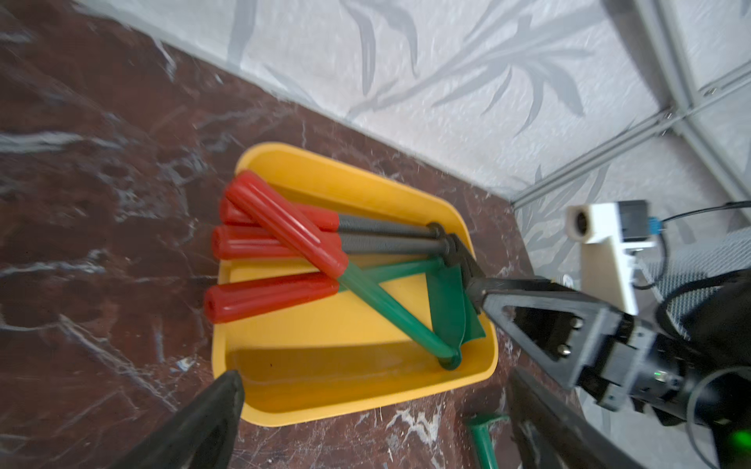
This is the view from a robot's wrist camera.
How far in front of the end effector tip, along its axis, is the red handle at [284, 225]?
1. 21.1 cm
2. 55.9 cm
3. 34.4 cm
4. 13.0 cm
4

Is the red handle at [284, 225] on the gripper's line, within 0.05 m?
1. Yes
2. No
2

